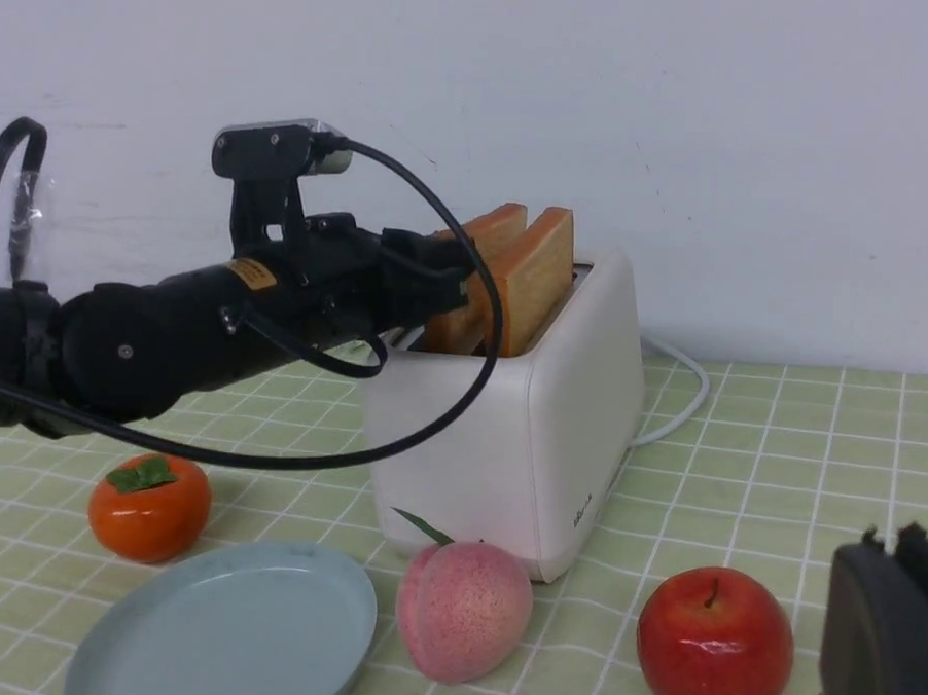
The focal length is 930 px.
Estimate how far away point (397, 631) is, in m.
0.592
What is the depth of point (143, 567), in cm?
68.1
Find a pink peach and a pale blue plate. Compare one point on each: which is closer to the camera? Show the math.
Pink peach: at (465, 587), depth ≈ 51.7 cm
Pale blue plate: at (222, 654), depth ≈ 58.3 cm
Comparison: 51.7 < 58.3
Answer: pink peach
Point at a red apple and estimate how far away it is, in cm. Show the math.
Location: (712, 625)
Opposite edges: (637, 648), (792, 648)
Size in pixels = 792 - 637 = 155 px
Actual size ≈ 7.8 cm
Depth = focal length · actual size / size in pixels = 930 · 7.8 / 155 = 46.8 cm
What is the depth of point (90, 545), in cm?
71.5
